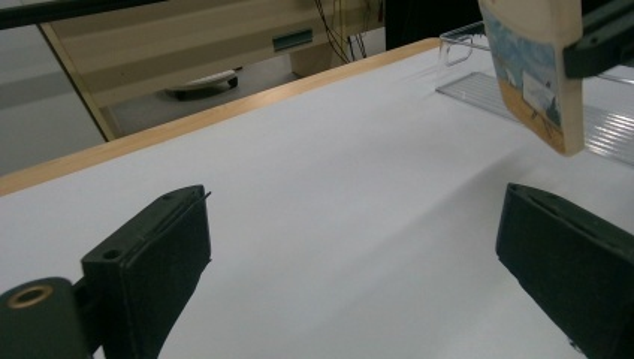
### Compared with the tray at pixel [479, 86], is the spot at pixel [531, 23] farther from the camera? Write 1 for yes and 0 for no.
0

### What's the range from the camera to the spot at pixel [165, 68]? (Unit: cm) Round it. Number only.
132

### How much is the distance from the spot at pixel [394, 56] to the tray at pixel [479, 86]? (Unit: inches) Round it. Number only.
8

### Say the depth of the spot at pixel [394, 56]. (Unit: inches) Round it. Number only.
24

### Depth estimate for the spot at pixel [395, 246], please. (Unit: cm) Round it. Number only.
24

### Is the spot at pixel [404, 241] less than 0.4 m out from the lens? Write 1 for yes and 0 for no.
1

